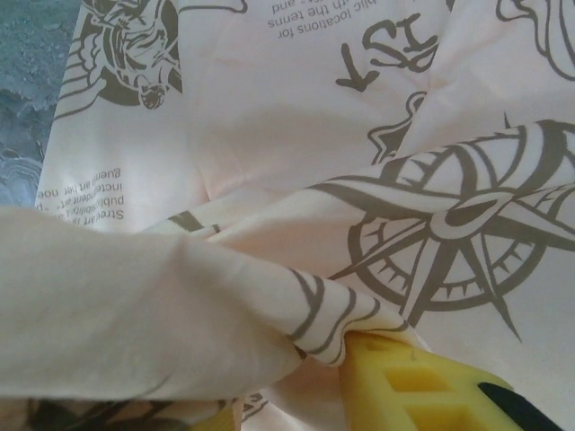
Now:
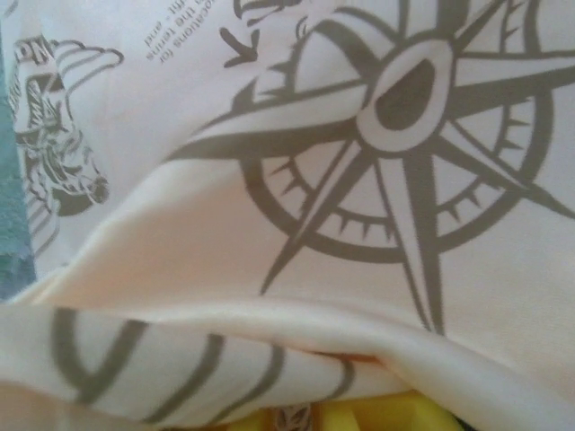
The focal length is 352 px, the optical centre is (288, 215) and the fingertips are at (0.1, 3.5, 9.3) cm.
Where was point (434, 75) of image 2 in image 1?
[492, 205]
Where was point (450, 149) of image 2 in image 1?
[470, 251]
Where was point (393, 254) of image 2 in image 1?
[399, 298]
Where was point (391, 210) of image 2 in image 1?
[415, 272]
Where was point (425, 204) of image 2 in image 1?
[436, 278]
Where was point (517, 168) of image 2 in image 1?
[498, 282]
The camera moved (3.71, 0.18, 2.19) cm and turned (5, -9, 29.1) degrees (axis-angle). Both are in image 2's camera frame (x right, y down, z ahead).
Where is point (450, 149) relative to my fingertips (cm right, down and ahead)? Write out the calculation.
Same point in image 1: (470, 251)
Lens distortion: small
Without the rotation = (470, 251) rotated by (-5, 9, -29.1) degrees = (547, 168)
Disparity in x = 547 - 450 = 97 px
Pixels from centre = 547 - 288 = 259 px
Depth = (focal length * move right - pixels from centre * move ahead) / disparity = (352 * 3.71 - 259 * 2.19) / 97 = (1305.92 - 567.21) / 97 = 738.71 / 97 = 7.6 cm
Right of the camera = (x - centre x) * depth / focal length = (450 - 288) * 7.6 / 352 = 3.5 cm
Down from the camera = (y - centre y) * depth / focal length = (149 - 215) * 7.6 / 352 = -1.4 cm
From the fingertips = (right, down, depth) - fingertips = (3.5, -1.4, 7.6) - (0.1, 3.5, 9.3) = (3.4, -4.9, -1.7) cm
Between the fingers? no
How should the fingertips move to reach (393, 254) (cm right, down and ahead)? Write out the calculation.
Same point in image 1: (399, 298)
Lens distortion: small
Without the rotation = (399, 298) rotated by (-5, 9, -29.1) degrees = (502, 251)
Disparity in x = 502 - 393 = 109 px
Pixels from centre = 502 - 288 = 214 px
Depth = (focal length * move right - pixels from centre * move ahead) / disparity = (352 * 3.71 - 214 * 2.19) / 109 = (1305.92 - 468.66) / 109 = 837.26 / 109 = 7.7 cm
Right of the camera = (x - centre x) * depth / focal length = (393 - 288) * 7.7 / 352 = 2.3 cm
Down from the camera = (y - centre y) * depth / focal length = (254 - 215) * 7.7 / 352 = 0.9 cm
From the fingertips = (right, down, depth) - fingertips = (2.3, 0.9, 7.7) - (0.1, 3.5, 9.3) = (2.2, -2.6, -1.6) cm
Between the fingers? no
